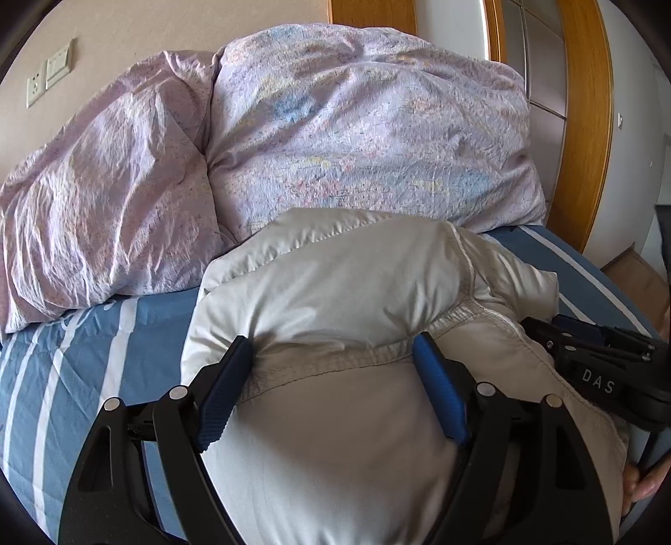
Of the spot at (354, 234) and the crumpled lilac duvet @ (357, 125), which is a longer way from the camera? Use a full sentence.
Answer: Seen from the camera, of the spot at (354, 234) and the crumpled lilac duvet @ (357, 125) the further one is the crumpled lilac duvet @ (357, 125).
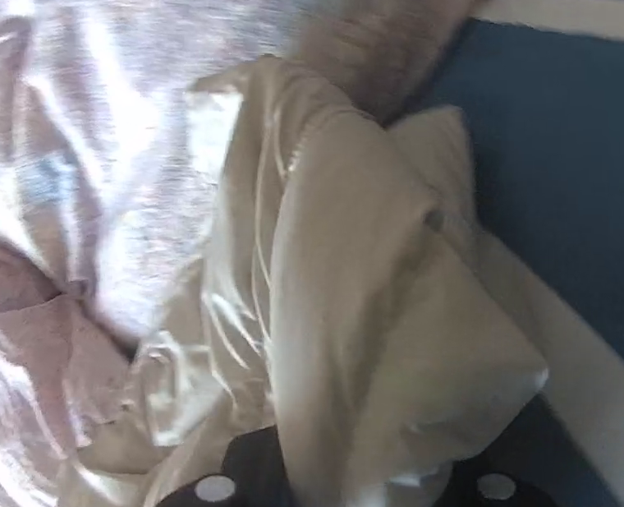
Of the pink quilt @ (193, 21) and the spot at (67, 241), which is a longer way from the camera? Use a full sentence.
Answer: Seen from the camera, of the pink quilt @ (193, 21) and the spot at (67, 241) the further one is the spot at (67, 241).
